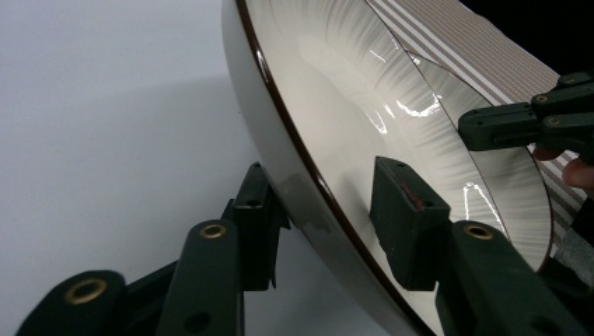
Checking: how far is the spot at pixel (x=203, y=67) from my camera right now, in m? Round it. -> 0.22 m
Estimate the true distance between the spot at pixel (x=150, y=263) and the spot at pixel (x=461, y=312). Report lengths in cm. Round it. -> 13 cm
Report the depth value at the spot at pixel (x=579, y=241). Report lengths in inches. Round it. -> 9 in
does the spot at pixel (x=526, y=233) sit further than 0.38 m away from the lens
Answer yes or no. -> no
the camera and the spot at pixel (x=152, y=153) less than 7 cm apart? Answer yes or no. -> no
